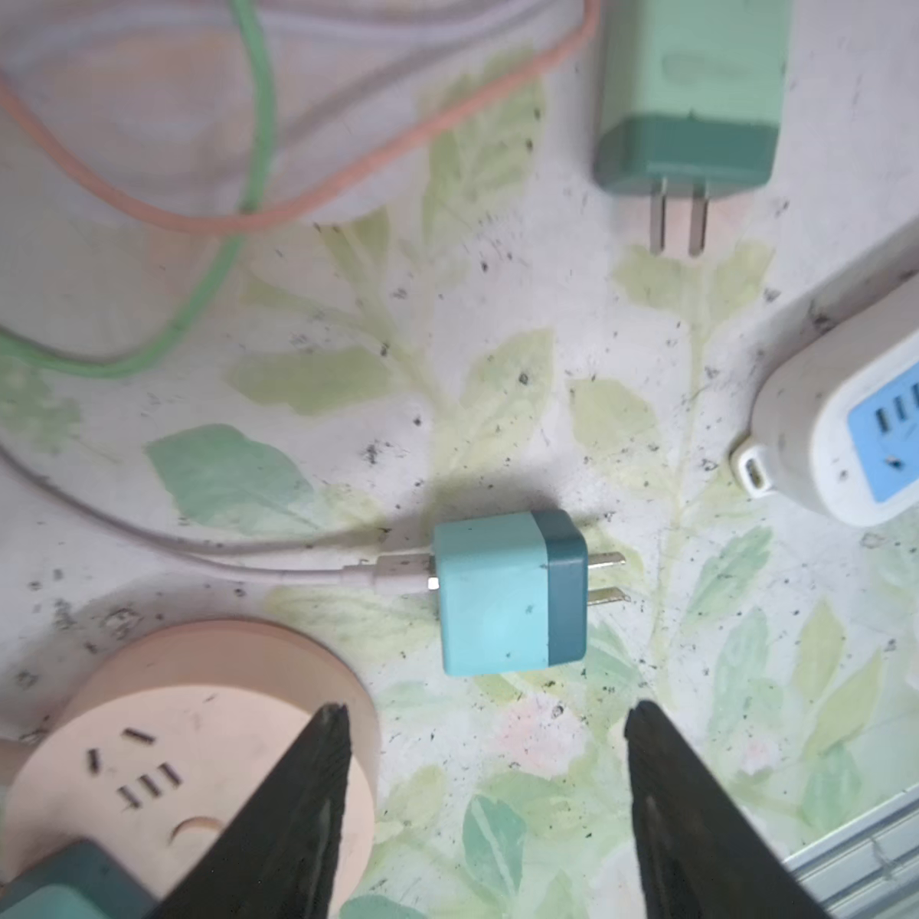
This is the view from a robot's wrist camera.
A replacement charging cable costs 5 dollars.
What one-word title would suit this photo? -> Chargers
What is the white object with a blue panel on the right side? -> A power strip
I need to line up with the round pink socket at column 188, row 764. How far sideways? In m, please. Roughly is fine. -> 0.08 meters left
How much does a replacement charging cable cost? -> 5 dollars
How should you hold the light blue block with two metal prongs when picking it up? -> By its sides, avoiding the prongs
